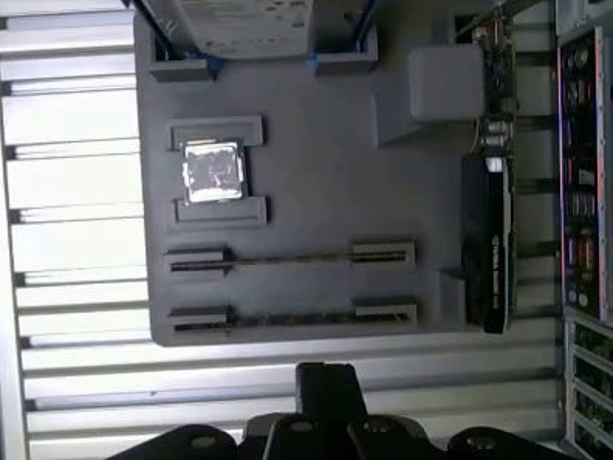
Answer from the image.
Query: how far away is pixel (428, 418) from the camera in this shot
A rough figure will do. Say it as you would aloud.
Result: Thirty-nine centimetres
Query: I want to know how far the grey holder @ (297, 169) is from the camera. A rough figure will do. Say it as you would aloud.
Result: Thirty-seven centimetres
Query: How far does the camera sit from the table @ (51, 24)? A rough figure will do. Say it as you would aloud.
Result: Thirty-six centimetres
